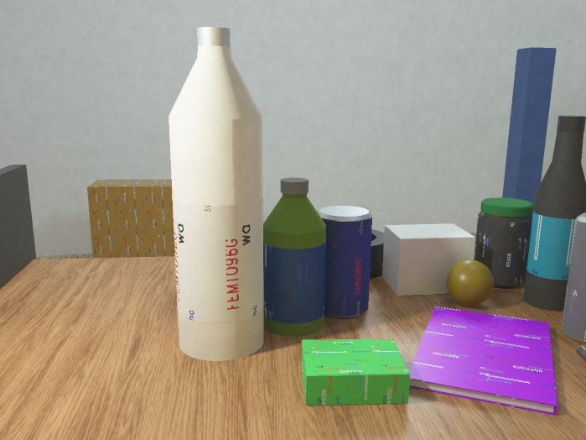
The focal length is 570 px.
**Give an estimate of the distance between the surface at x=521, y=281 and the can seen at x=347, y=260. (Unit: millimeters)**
274 mm

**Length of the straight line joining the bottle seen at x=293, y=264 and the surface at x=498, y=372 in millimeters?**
223 mm

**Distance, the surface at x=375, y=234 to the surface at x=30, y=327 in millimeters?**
474 mm

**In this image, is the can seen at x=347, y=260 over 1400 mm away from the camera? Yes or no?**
No

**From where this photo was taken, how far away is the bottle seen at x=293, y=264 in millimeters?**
594 mm

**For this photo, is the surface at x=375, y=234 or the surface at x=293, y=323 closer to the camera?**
The surface at x=293, y=323

